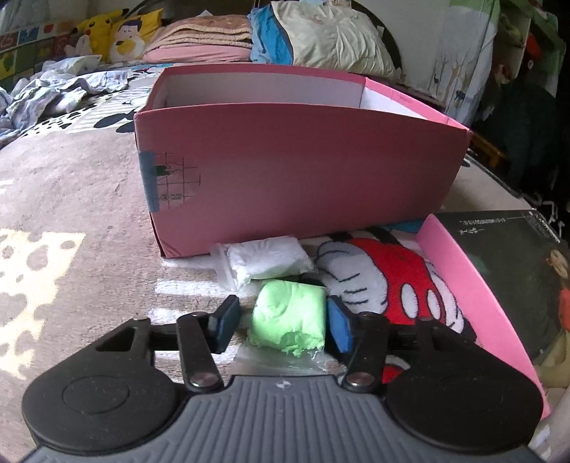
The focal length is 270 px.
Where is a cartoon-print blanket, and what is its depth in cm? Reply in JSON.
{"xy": [388, 270], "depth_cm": 18.8}
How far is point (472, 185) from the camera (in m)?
0.350
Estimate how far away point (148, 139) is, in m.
0.117
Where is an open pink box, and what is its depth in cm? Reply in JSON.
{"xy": [302, 170], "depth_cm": 16.0}
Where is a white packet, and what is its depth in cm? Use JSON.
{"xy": [267, 262], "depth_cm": 16.2}
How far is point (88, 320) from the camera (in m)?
0.128
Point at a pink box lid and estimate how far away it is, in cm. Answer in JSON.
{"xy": [470, 285], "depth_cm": 16.3}
